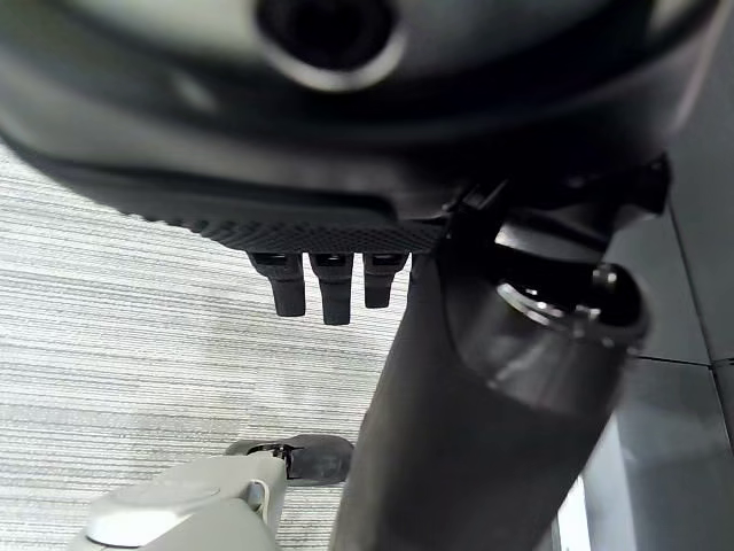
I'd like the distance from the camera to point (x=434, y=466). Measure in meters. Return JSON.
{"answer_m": 0.065}
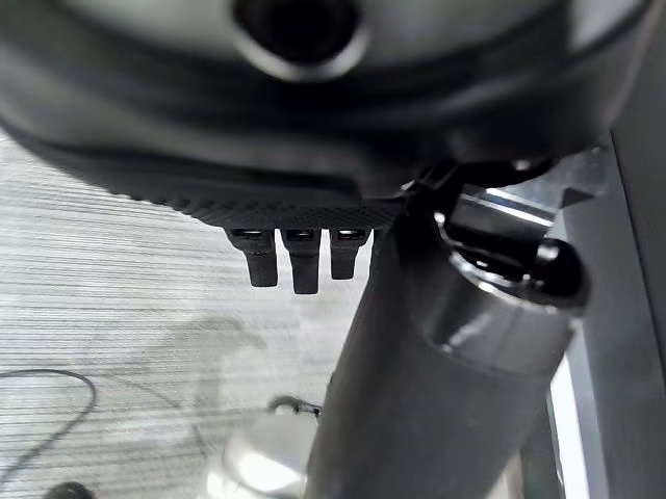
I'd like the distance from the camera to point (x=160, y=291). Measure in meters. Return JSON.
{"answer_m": 0.523}
